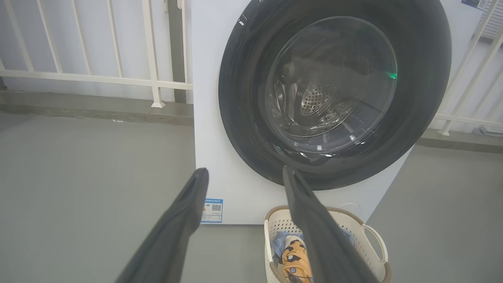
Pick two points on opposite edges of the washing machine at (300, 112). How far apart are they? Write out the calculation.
True span ≈ 54.5 cm
Endpoints: (194, 112), (435, 112)
Apparent span = 435 − 194 = 241 px
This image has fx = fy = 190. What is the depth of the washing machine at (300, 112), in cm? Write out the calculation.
Depth = focal length × true span ÷ apparent span = 190 × 54.5 ÷ 241 = 43.0 cm
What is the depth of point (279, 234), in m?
0.598
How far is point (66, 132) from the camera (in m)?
1.027
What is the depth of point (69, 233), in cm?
55.4
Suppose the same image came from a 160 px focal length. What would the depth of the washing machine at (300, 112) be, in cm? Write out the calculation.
Depth = focal length × true span ÷ apparent span = 160 × 54.5 ÷ 241 = 36.2 cm
